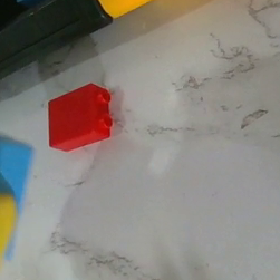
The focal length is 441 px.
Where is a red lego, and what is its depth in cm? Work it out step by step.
Pixel: (79, 117)
Opposite edges: (77, 88), (82, 146)
Apparent size = sqrt((82 - 77)^2 + (146 - 88)^2) = 58 px
Real size: about 3.5 cm
Distance = focal length * real size / apparent size = 441 * 3.5 / 58 = 26.6 cm
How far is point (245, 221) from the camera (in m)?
0.208
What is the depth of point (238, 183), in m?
0.213
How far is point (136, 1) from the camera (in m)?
0.234
